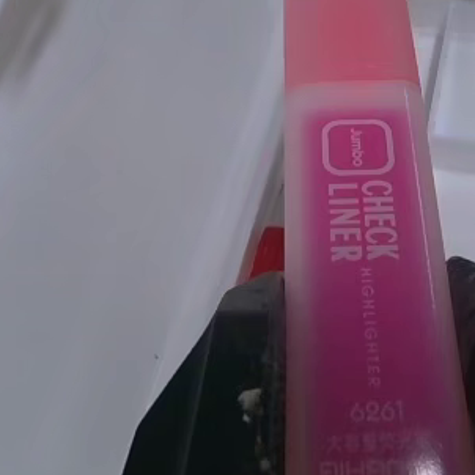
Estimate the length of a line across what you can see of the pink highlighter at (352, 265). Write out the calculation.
Real size ≈ 2.4 cm
Edge pixels: (285, 266), (445, 265)
Apparent size = √((445 - 285)² + (266 - 265)²) = 160 px
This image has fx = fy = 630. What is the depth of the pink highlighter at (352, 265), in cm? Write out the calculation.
Depth = focal length · real size / apparent size = 630 · 2.4 / 160 = 9.4 cm
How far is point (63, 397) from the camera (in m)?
0.136
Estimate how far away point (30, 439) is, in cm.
13.0
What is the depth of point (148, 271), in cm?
15.9
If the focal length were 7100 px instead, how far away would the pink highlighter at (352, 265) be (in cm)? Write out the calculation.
Depth = focal length · real size / apparent size = 7100 · 2.4 / 160 = 106.5 cm
